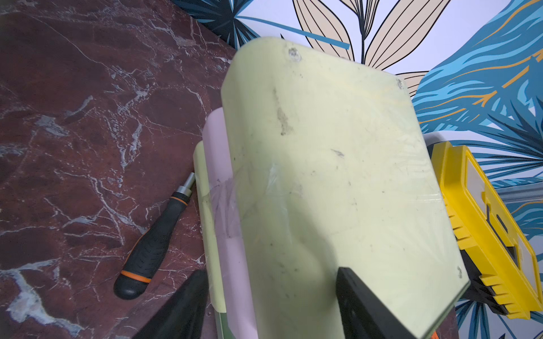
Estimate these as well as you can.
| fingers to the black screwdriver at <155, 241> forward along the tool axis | 10.4 cm |
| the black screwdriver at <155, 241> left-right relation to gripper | left |
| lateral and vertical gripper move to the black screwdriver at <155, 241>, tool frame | left by 13.8 cm; down by 8.7 cm |
